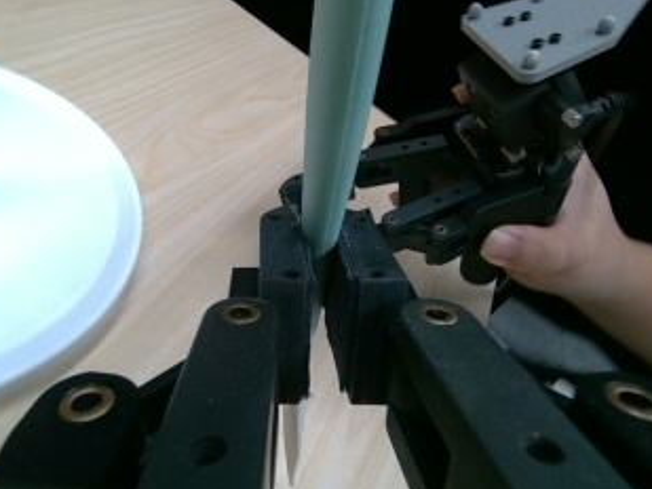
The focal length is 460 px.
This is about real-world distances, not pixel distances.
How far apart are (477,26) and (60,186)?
214 mm

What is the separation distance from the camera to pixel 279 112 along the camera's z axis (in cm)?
39.8

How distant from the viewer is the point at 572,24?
0.195 m

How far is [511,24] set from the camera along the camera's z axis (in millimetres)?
205

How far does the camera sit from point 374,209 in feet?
1.239

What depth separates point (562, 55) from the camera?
0.191m

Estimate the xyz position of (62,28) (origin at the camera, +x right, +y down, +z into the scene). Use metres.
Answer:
(-0.195, -0.160, 0.320)

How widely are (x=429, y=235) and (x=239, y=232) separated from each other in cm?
12.4

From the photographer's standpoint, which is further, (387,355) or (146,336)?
(146,336)

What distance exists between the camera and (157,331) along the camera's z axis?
0.217 meters

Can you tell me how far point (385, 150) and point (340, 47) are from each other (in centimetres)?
18.9

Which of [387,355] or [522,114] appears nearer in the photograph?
[387,355]

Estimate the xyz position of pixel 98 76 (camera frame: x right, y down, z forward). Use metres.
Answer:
(-0.160, -0.118, 0.308)

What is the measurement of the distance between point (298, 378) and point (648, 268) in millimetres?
285

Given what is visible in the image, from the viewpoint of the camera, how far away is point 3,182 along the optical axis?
21.1cm

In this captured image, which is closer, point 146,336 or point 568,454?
point 568,454

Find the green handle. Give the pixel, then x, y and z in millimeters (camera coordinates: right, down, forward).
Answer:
[342,121], at (3, -20, 76)

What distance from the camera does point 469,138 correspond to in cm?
24.2
